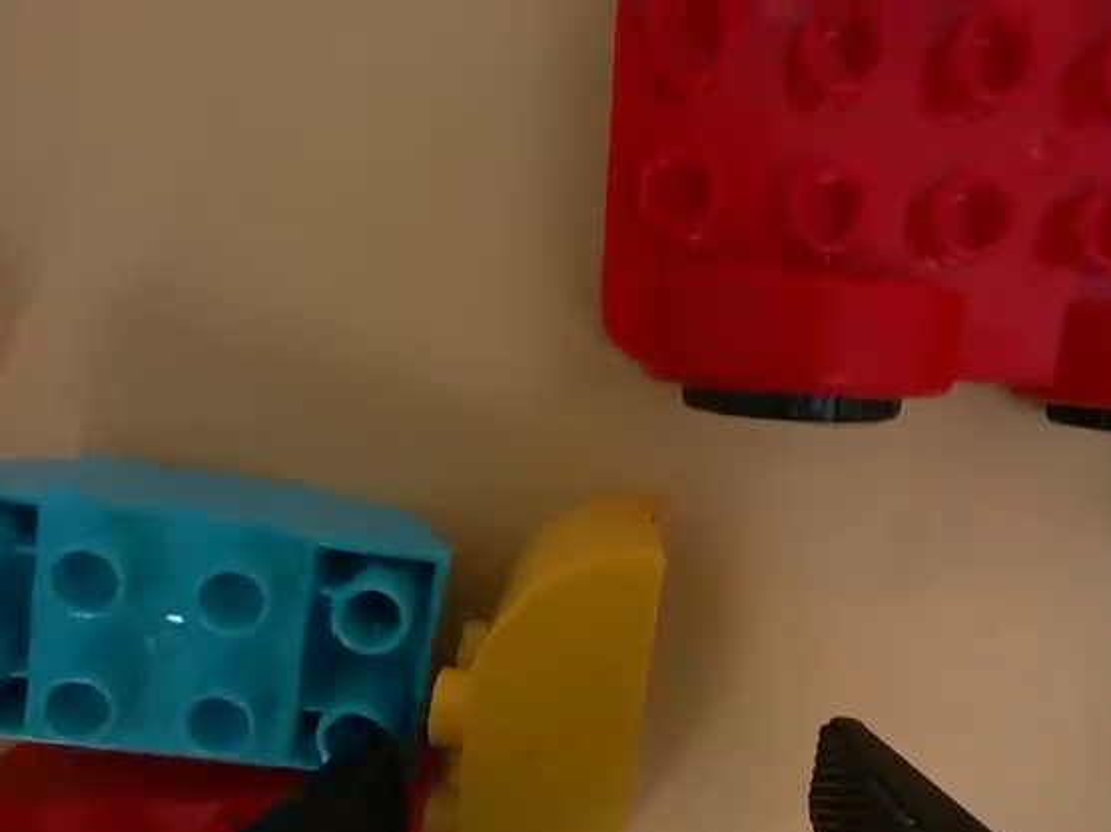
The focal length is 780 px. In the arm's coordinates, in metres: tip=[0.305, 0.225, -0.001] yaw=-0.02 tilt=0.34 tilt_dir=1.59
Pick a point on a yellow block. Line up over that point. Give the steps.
Yellow block: pixel (553, 767)
Spot straight below the gripper: (611, 769)
Offset right in the picture ≈ -0.006 m
Offset up in the picture ≈ 0.004 m
Picture right, in the arm's axes = (cos(yaw), sin(yaw)) = (cos(-0.02), sin(-0.02)) = (1.000, -0.020)
Picture up, in the arm's axes = (-sin(yaw), cos(yaw)) = (0.020, 1.000)
Move = offset right · picture right + offset up · picture up = -0.006 · (1.000, -0.020) + 0.004 · (0.020, 1.000) = (-0.006, 0.004) m
Goal = tip + move = (0.305, 0.225) + (-0.006, 0.004) = (0.299, 0.229) m
Length of the move = √((-0.006)² + 0.004²) = 0.007 m
Lined up to begin with (within 0.02 m)? 0.007 < 0.02, so yes
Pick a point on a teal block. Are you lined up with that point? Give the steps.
Teal block: pixel (194, 629)
Spot straight below the gripper: (611, 769)
Offset right in the picture ≈ -0.047 m
Offset up in the picture ≈ 0.019 m
Picture right, in the arm's axes = (cos(yaw), sin(yaw)) = (cos(-0.02), sin(-0.02)) = (1.000, -0.020)
Picture up, in the arm's axes = (-sin(yaw), cos(yaw)) = (0.020, 1.000)
Move = offset right · picture right + offset up · picture up = -0.047 · (1.000, -0.020) + 0.019 · (0.020, 1.000) = (-0.047, 0.020) m
Goal = tip + move = (0.305, 0.225) + (-0.047, 0.020) = (0.258, 0.245) m
Length of the move = √((-0.047)² + 0.020²) = 0.051 m
Lined up (within 0.02 m)? 0.051 ≥ 0.02, so no
